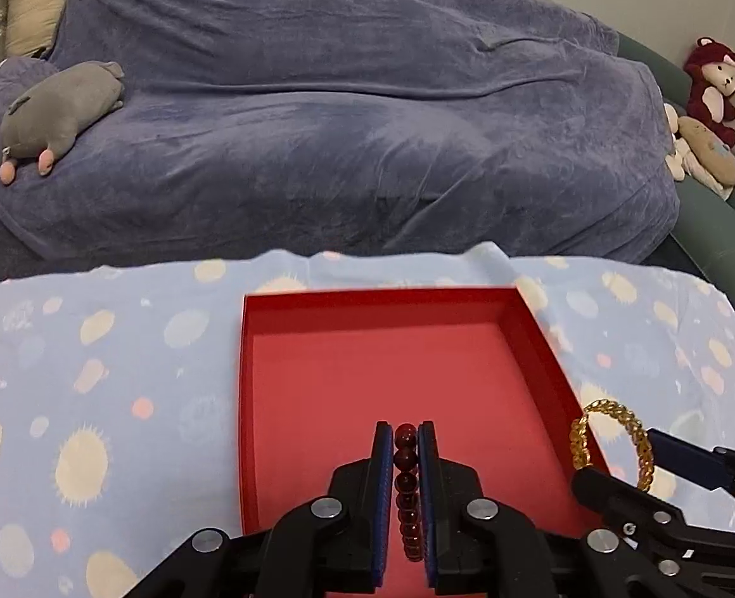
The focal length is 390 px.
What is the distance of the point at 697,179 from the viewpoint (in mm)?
1219

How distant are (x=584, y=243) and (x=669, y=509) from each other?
1.03 m

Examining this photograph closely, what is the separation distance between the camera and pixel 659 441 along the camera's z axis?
150mm

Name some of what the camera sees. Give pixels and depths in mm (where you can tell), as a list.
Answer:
- dark red bead bracelet [405,493]
- red box [341,376]: 311 mm
- blue spotted cloth [56,427]
- gold bangle [610,442]

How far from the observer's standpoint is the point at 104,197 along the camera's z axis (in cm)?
68.9

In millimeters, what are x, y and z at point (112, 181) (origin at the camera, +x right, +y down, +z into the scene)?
(-554, -263, 686)

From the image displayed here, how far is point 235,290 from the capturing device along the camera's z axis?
36.9cm

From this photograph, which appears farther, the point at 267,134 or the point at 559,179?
the point at 559,179

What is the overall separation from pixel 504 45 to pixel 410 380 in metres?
1.25

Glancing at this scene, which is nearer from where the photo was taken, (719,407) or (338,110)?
(719,407)

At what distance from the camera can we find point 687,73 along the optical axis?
1283 mm

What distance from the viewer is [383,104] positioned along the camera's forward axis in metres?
0.95

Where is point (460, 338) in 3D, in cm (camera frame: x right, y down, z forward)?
(8.6, 3.6, 35.2)

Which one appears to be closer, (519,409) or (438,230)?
(519,409)

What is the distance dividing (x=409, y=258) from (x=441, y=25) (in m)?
1.00

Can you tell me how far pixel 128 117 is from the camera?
82.6cm

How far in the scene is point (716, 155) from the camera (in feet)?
3.73

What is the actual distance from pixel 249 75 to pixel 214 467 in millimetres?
1079
